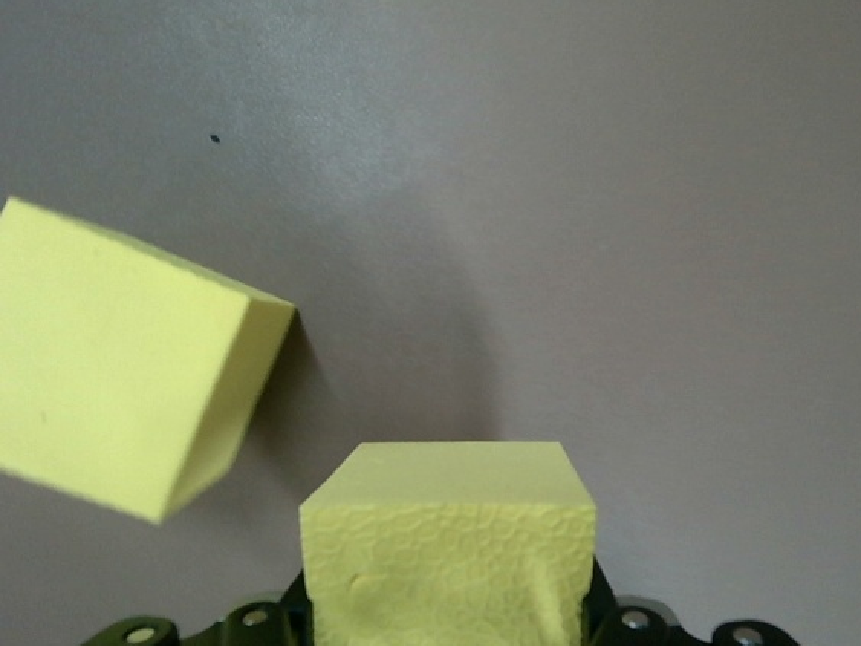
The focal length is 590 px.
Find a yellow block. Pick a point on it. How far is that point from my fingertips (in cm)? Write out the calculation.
Where the fingertips would meet: at (457, 589), depth: about 16.4 cm
Yellow block: at (447, 550), depth: about 11.9 cm
Forward = object depth - fingertip depth = 11.9 - 16.4 = -4.5 cm
Right of the fingertips: about 0.1 cm
Down from the fingertips: about -2.5 cm
Straight-line distance = sqrt(forward^2 + right^2 + down^2) = sqrt((-4.5)^2 + 0.1^2 + (-2.5)^2) = 5.1 cm
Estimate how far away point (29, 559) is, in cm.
20.1
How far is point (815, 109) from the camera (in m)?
0.228
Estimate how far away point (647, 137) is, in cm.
22.0
